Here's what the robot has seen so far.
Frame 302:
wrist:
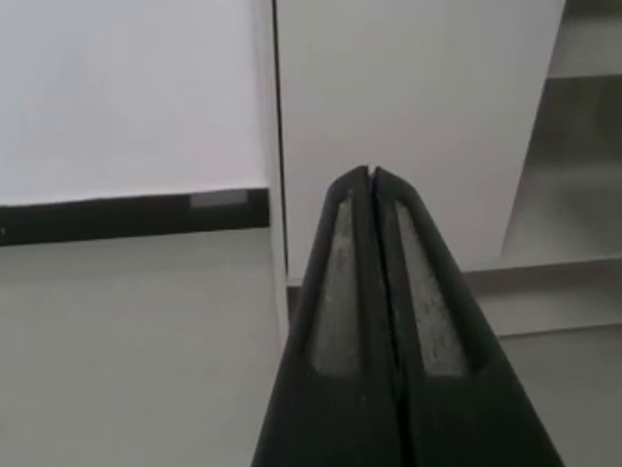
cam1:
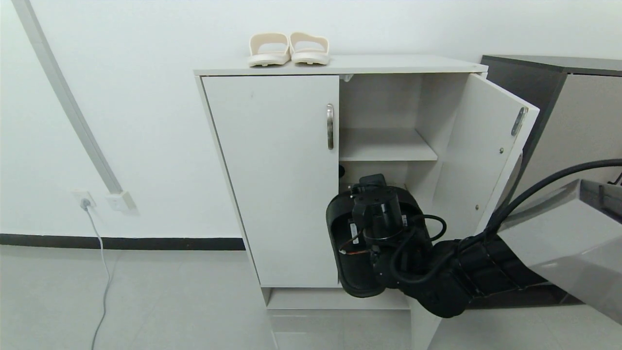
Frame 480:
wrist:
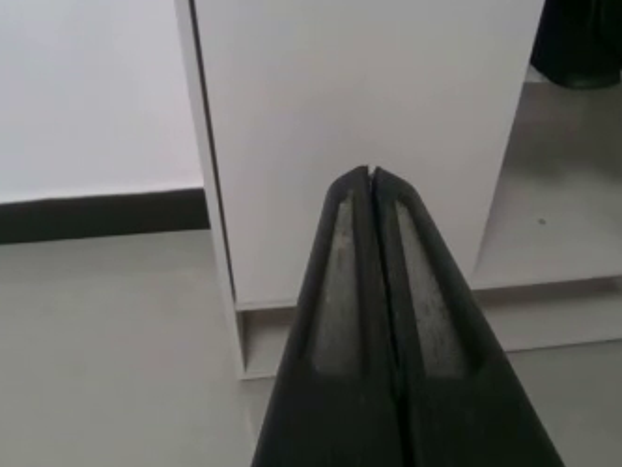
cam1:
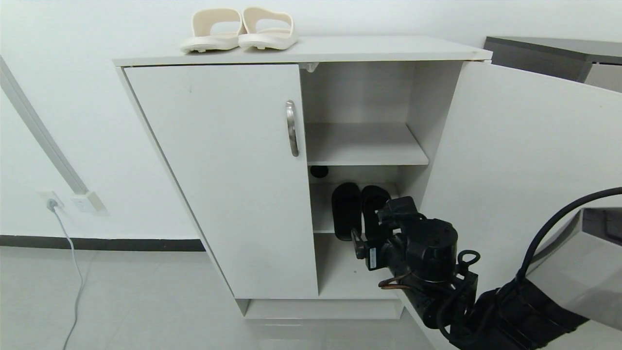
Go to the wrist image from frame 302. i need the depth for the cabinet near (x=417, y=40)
Roughly 48.0 cm.

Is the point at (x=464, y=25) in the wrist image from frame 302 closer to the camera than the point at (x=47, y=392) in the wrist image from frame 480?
Yep.

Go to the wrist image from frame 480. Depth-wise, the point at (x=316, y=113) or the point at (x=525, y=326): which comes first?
The point at (x=316, y=113).

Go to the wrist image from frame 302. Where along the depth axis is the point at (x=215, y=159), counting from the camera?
Roughly 81.8 cm.

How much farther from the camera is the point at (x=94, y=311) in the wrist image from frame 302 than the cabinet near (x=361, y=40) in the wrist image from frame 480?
38.2 cm.

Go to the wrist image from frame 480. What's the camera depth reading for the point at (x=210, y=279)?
Roughly 75.7 cm.

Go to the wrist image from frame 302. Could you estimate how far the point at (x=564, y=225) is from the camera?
Roughly 71.8 cm.

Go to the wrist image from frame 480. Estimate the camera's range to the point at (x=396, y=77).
Roughly 42.0 cm.

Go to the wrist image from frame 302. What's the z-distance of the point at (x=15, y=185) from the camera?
Roughly 80.4 cm.

